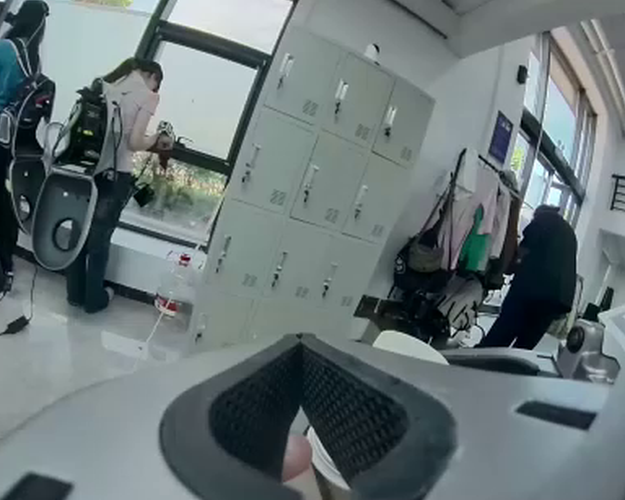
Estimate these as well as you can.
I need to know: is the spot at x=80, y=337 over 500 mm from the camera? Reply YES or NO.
YES
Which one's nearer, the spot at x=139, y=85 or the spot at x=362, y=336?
the spot at x=139, y=85
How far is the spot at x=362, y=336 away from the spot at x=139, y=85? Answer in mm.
2207 mm
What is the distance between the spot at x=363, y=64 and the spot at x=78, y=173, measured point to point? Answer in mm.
1476 mm
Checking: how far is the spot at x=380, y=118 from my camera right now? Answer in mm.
1099 mm
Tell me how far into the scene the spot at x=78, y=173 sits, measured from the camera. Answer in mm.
824 mm
